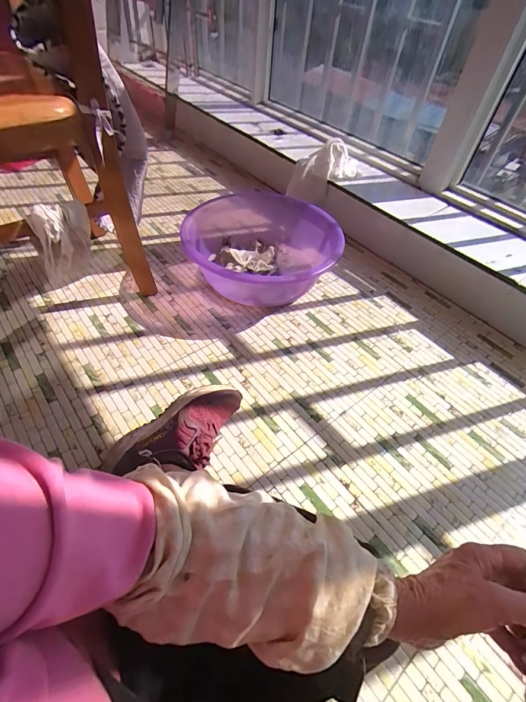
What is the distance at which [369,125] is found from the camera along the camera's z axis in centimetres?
126.1

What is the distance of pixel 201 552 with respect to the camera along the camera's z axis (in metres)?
0.23

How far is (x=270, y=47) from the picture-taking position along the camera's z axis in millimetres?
1305

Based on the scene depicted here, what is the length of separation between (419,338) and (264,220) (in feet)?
2.02

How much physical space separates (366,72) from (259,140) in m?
0.41

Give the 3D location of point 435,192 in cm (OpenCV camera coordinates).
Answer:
(52.6, -48.5, 105.3)

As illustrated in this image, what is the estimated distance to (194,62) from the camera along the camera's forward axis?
129.8 centimetres

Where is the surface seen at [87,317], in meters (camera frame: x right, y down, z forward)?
(-0.413, -0.079, 0.810)

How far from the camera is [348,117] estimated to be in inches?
49.49

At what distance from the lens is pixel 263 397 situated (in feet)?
2.27

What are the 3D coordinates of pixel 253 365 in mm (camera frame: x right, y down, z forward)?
(-20, 31, 745)

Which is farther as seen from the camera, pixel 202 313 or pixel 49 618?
pixel 202 313

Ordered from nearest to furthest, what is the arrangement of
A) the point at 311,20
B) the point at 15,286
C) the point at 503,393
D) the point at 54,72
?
the point at 54,72 < the point at 503,393 < the point at 15,286 < the point at 311,20

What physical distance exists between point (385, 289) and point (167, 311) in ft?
1.92

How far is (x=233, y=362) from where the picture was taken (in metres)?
0.75

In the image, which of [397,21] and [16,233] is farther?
[397,21]

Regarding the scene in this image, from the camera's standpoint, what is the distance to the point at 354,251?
104.3 centimetres

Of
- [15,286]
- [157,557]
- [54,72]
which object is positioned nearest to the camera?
[157,557]

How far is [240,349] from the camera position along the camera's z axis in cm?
77.4

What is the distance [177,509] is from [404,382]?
62.5 cm

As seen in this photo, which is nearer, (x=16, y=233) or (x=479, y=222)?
(x=16, y=233)

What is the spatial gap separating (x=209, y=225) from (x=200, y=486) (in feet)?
3.15

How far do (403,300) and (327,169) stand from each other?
0.49 m
